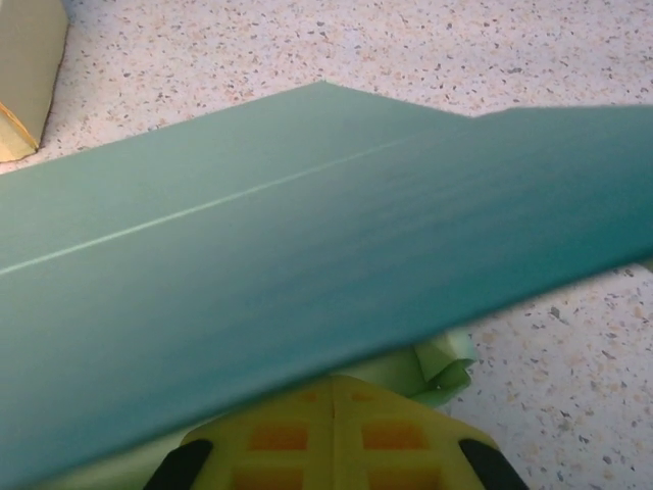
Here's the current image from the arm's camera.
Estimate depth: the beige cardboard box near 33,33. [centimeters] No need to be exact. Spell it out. twenty centimetres
